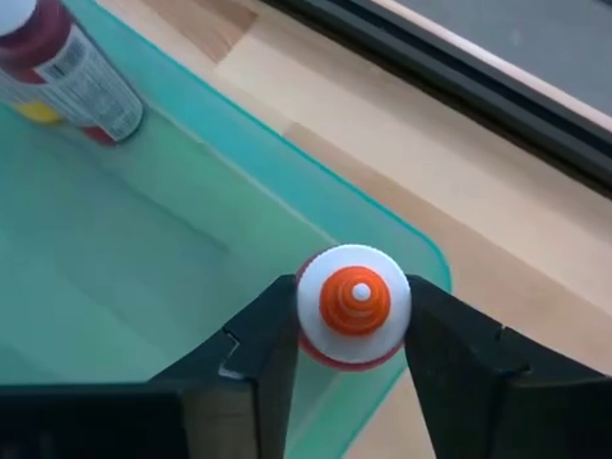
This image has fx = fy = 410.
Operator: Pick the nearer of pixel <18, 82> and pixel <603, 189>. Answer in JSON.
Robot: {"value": "pixel <18, 82>"}
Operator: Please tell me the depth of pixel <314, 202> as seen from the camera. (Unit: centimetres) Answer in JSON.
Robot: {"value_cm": 21}
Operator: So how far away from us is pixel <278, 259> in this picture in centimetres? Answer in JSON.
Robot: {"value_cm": 20}
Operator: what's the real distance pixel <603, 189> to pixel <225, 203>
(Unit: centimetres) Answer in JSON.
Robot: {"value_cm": 19}
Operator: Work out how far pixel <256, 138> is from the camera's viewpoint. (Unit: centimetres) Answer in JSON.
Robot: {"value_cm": 22}
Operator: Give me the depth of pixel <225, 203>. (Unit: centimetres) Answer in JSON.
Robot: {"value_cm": 21}
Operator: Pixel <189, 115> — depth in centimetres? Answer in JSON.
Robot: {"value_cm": 22}
